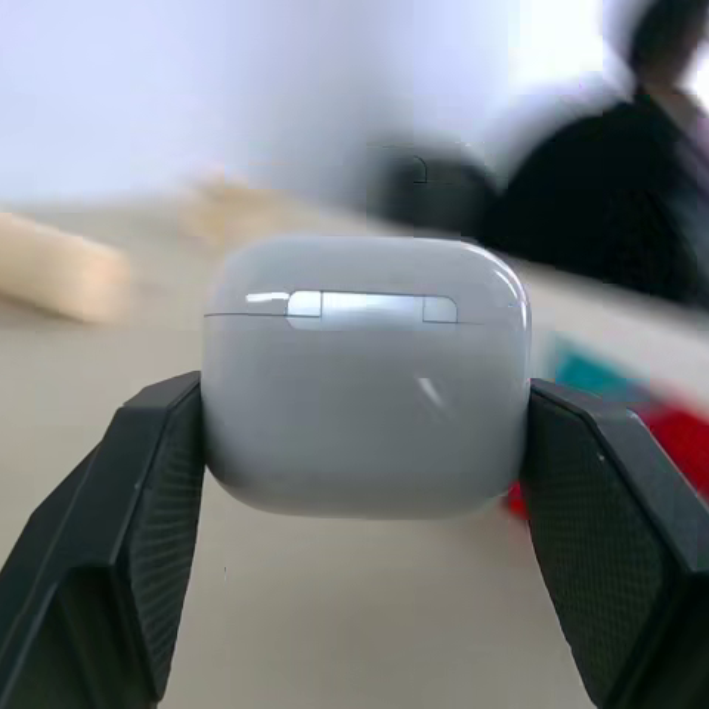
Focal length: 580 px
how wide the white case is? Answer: 50 mm
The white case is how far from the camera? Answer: 88 mm
